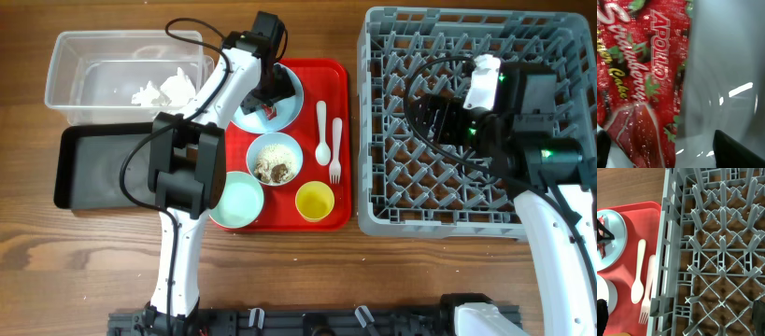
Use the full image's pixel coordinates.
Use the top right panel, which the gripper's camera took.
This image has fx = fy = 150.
Measured at the fingertips, my distance to the plate @ column 745, row 70 is 69 millimetres.
The end effector reaches the red-and-white wrapper @ column 636, row 84 with its fingertips after moving 12 millimetres left, 39 millimetres up and 3 millimetres back.
